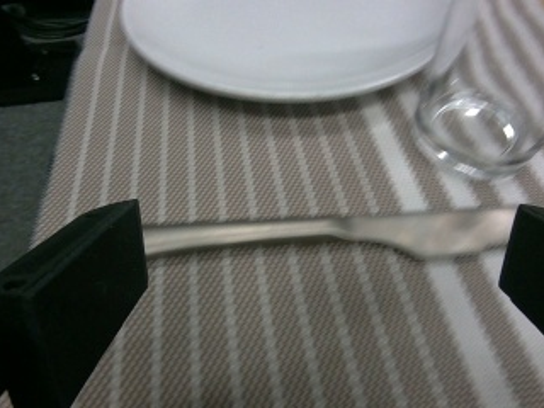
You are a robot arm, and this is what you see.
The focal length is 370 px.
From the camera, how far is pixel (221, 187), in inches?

6.4 in

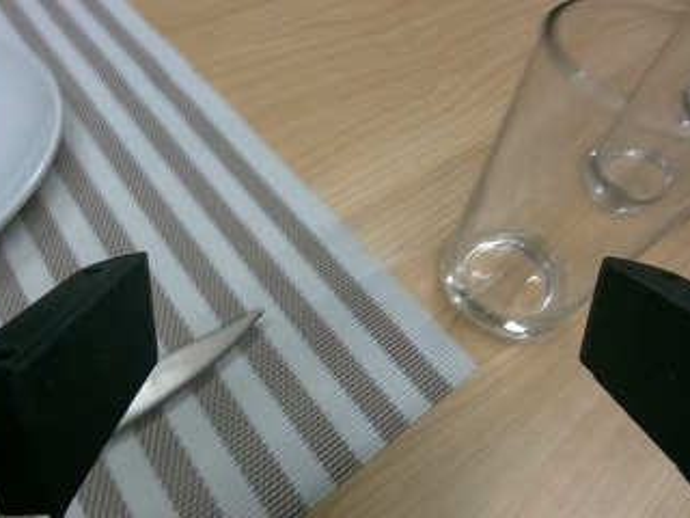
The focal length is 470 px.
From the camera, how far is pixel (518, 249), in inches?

6.2 in

